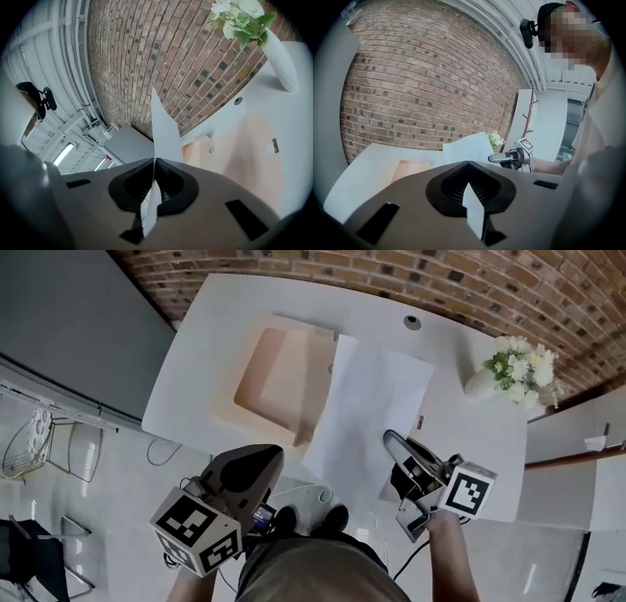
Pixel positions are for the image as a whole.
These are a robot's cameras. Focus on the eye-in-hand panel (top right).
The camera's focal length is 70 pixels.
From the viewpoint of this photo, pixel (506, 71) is 96.3 cm away.
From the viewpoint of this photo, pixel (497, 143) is 52.9 cm away.
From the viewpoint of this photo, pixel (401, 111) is 43.8 cm away.
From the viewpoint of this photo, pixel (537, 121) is 152.7 cm away.
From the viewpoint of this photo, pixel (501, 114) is 108.3 cm away.
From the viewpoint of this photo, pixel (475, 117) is 83.1 cm away.
